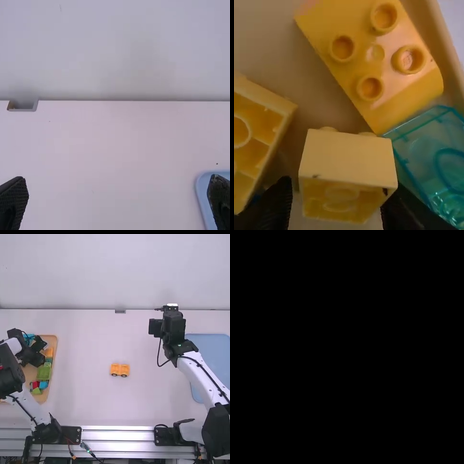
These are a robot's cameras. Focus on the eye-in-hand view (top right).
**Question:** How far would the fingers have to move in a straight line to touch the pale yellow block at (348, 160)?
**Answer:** 3.5 cm

